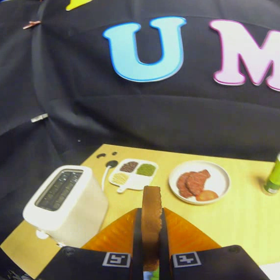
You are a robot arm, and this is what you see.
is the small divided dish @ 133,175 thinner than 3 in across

no

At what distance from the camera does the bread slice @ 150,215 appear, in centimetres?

Depth: 10.7 cm.

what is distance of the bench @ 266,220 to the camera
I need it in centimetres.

Around 33.8 cm.

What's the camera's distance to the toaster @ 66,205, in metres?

I'd say 0.275 m.

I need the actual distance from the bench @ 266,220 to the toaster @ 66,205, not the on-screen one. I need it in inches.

About 20.5 in apart.

